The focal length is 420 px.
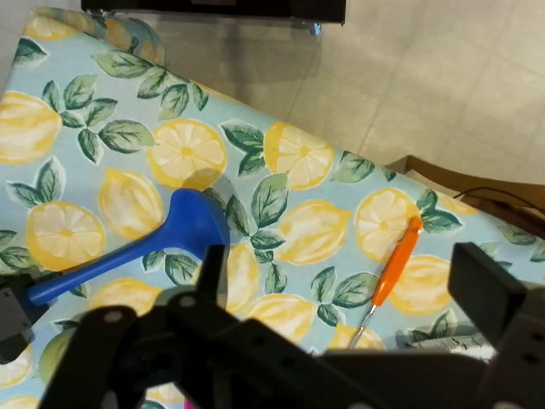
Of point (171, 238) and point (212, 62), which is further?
point (212, 62)

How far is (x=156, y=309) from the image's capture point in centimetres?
11.8

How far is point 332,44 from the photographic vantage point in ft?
3.764

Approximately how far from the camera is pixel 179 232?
41.8 cm

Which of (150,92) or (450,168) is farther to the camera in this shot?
(450,168)

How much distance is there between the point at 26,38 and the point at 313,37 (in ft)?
2.875

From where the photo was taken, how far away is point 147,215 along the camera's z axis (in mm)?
425

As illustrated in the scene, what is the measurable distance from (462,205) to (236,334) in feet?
1.379

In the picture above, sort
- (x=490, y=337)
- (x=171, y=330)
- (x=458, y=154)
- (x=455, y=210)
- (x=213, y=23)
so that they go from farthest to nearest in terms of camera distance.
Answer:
(x=458, y=154), (x=213, y=23), (x=455, y=210), (x=490, y=337), (x=171, y=330)

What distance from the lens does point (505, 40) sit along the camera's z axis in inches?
46.27

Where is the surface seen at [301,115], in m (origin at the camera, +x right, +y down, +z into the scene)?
(0.082, -0.250, 1.176)

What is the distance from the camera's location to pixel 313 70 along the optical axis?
45.47 inches

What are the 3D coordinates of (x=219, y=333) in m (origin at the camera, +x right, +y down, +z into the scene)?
(-0.012, 0.029, 0.095)

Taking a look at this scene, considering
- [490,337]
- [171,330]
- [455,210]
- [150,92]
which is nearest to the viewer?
[171,330]

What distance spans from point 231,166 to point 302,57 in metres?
0.819

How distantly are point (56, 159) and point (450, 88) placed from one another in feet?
3.594

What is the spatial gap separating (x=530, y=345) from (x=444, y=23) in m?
1.261

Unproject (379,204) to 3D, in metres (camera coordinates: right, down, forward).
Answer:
(0.113, 0.000, 0.444)

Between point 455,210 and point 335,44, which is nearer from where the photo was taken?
point 455,210

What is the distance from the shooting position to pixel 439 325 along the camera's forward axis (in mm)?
474

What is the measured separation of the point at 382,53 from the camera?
1.160 meters

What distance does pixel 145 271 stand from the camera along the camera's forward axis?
17.09 inches

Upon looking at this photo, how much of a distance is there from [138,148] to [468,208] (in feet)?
1.160
